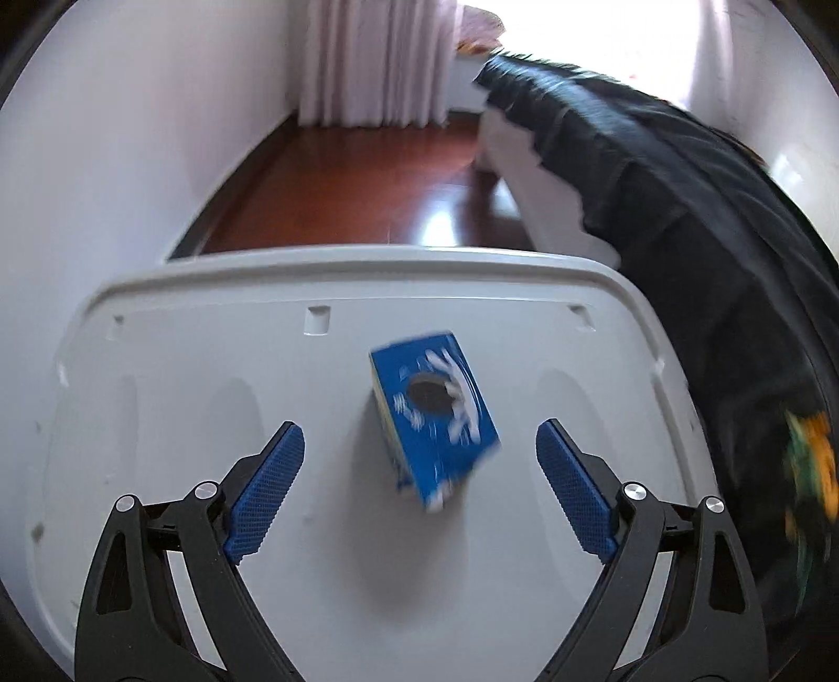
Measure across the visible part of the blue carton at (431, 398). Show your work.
Real size ≈ 8.1 cm
Opposite edges: (416, 338), (454, 486)
Size in the image = √((454 − 416)² + (486 − 338)²) = 153 px
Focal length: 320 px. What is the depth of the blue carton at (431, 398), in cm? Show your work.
Depth = focal length × real size ÷ size in the image = 320 × 8.1 ÷ 153 = 16.9 cm
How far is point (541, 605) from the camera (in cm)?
14.1
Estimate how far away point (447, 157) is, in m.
1.358
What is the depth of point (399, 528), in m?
0.171
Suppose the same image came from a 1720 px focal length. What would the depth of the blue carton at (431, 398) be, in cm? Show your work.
Depth = focal length × real size ÷ size in the image = 1720 × 8.1 ÷ 153 = 91.1 cm
